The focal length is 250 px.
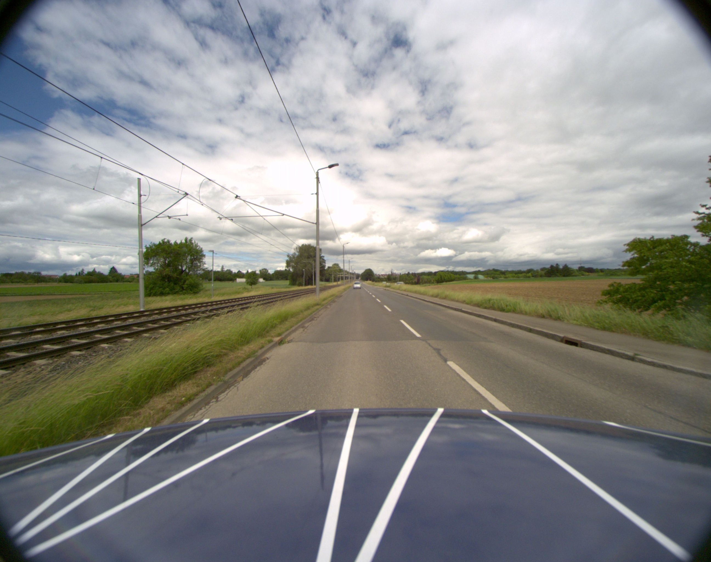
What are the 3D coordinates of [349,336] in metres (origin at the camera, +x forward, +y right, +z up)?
(7.75, -0.25, -1.63)

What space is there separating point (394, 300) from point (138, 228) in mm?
18600

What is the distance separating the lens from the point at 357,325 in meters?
9.69

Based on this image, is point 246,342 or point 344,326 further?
point 344,326

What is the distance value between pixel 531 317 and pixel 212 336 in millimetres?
11451

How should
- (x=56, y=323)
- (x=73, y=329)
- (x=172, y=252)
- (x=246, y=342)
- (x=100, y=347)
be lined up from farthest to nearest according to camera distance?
(x=172, y=252), (x=56, y=323), (x=73, y=329), (x=100, y=347), (x=246, y=342)

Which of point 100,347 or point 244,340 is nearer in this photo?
point 244,340

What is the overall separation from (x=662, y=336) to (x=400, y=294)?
24.7 meters

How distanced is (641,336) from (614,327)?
756mm

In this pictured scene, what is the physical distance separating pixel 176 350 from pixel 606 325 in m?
11.0

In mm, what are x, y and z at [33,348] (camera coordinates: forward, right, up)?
(6539, -8483, -1694)

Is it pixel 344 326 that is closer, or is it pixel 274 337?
pixel 274 337

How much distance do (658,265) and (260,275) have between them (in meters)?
60.5

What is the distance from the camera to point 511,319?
10214 millimetres

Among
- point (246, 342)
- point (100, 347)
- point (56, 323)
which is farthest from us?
point (56, 323)

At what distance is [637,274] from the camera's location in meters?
9.46

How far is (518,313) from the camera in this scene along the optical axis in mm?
11330

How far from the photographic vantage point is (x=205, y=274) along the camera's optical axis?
3921 cm

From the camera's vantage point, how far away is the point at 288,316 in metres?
9.28

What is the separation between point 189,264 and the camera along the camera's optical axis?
34912 millimetres

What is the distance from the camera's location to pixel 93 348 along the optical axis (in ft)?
21.7

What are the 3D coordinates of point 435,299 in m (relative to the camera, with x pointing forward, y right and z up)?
(21.31, 6.73, -1.33)

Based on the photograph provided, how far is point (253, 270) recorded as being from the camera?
57772mm
